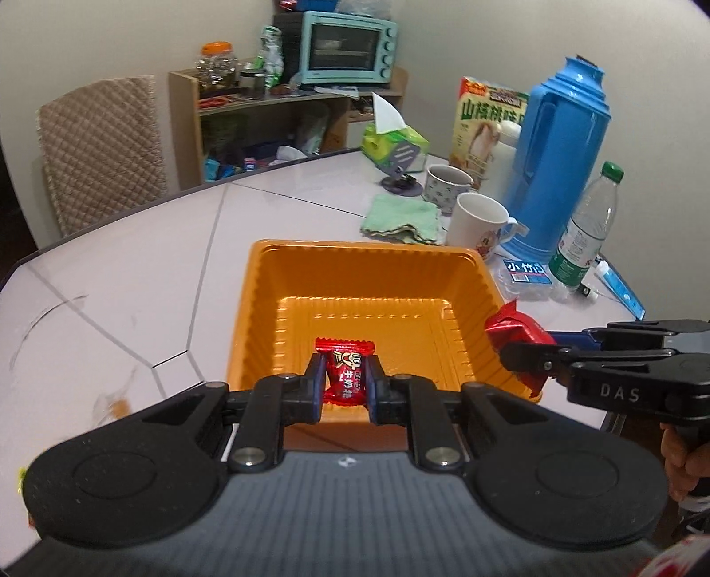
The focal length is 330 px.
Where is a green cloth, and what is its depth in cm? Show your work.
Pixel: (395, 217)
Edges: (368, 214), (439, 223)
Span in pixels = √((439 - 368)² + (223 - 214)²) = 72 px
Physical span ≈ 11.6 cm
Depth = focal length × physical span / span in pixels = 330 × 11.6 / 72 = 53.2 cm
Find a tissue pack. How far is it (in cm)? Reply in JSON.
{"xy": [403, 149], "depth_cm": 60.0}
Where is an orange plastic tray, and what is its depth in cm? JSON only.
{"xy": [425, 303], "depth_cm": 41.0}
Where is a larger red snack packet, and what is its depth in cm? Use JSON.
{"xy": [344, 355], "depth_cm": 14.8}
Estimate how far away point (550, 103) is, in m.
0.355
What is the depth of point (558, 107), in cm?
35.5
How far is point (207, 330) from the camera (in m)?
0.347
